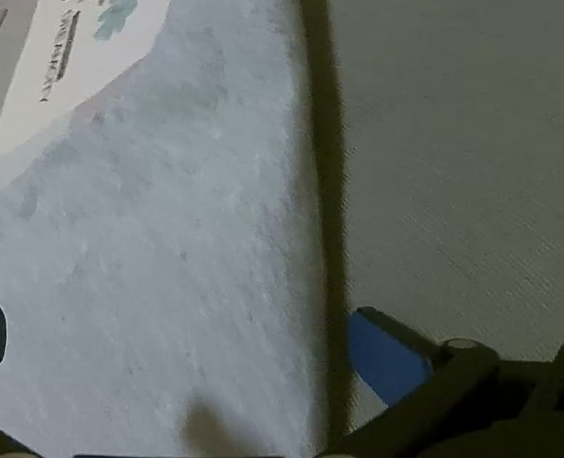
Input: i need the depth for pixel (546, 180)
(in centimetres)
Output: 13.2 centimetres
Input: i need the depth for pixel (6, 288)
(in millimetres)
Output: 272 millimetres
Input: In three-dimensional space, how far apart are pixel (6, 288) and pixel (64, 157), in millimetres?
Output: 82 millimetres
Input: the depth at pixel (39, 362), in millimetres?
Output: 234 millimetres
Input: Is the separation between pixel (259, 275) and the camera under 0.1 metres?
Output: no
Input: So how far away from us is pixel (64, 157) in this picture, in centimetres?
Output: 26.6 centimetres
